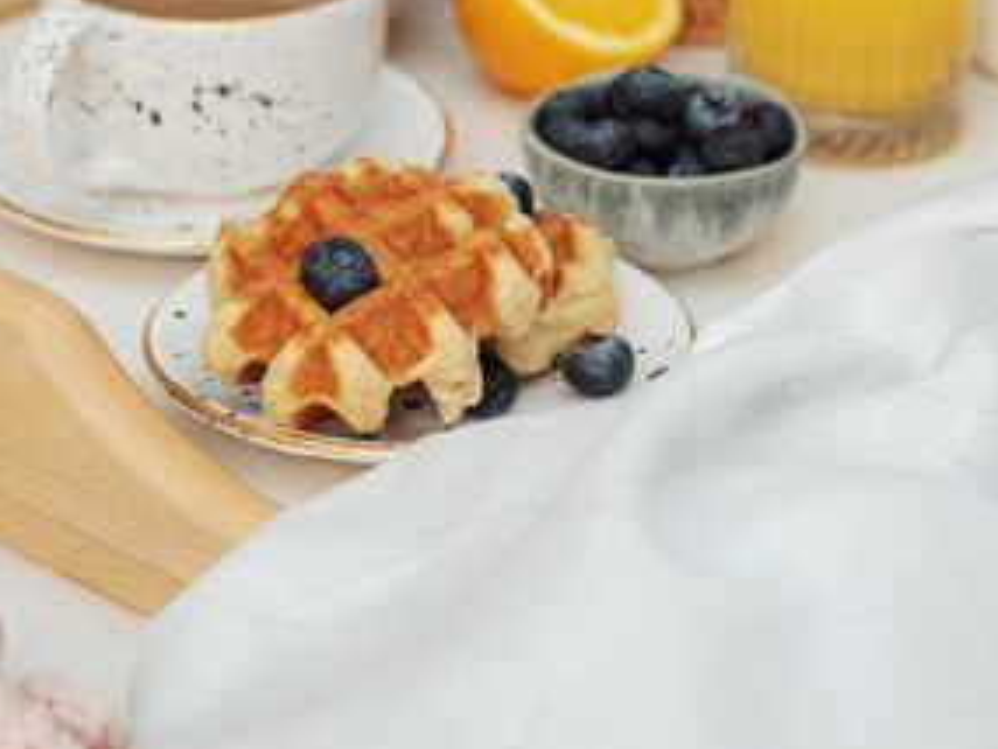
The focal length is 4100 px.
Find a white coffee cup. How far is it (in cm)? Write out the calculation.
Position in the image: (197, 64)
Edges: (8, 106), (383, 19)
Size in pixels = √((383 − 8)² + (106 − 19)²) = 385 px
Real size ≈ 11.8 cm
Distance from the camera = focal length × real size ÷ size in pixels = 4100 × 11.8 ÷ 385 = 125.7 cm
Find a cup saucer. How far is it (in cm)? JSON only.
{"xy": [176, 215], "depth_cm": 127.0}
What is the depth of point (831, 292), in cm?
115.7
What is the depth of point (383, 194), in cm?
120.3
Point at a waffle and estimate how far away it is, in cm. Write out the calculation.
Position in the image: (411, 302)
Edges: (211, 320), (611, 260)
Size in pixels = √((611 − 211)² + (320 − 260)²) = 404 px
Real size ≈ 11.3 cm
Distance from the camera = focal length × real size ÷ size in pixels = 4100 × 11.3 ÷ 404 = 114.7 cm
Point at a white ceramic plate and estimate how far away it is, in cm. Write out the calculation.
Position in the image: (411, 407)
Edges: (166, 386), (684, 351)
Size in pixels = √((684 − 166)² + (386 − 351)²) = 519 px
Real size ≈ 15.0 cm
Distance from the camera = focal length × real size ÷ size in pixels = 4100 × 15.0 ÷ 519 = 118.5 cm
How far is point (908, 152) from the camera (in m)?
1.369
